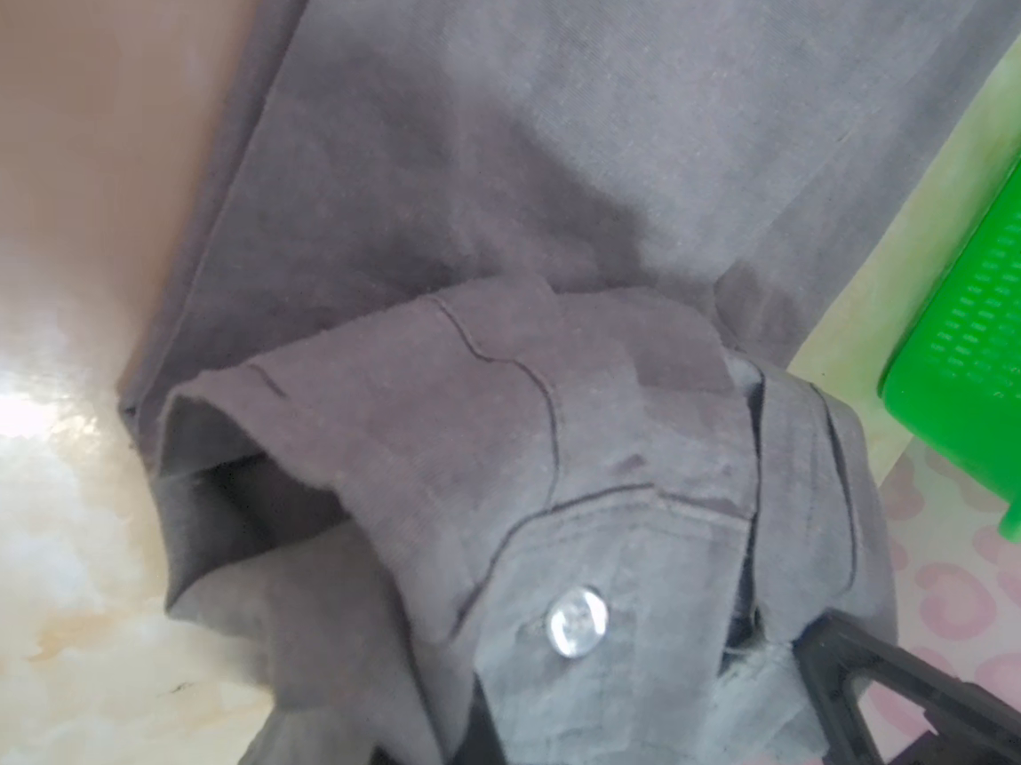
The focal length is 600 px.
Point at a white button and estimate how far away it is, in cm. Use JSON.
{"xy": [582, 612], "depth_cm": 11.9}
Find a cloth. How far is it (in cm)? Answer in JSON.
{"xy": [700, 498], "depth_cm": 12.5}
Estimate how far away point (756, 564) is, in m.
0.163
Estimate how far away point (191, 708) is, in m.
0.172
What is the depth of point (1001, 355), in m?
0.342
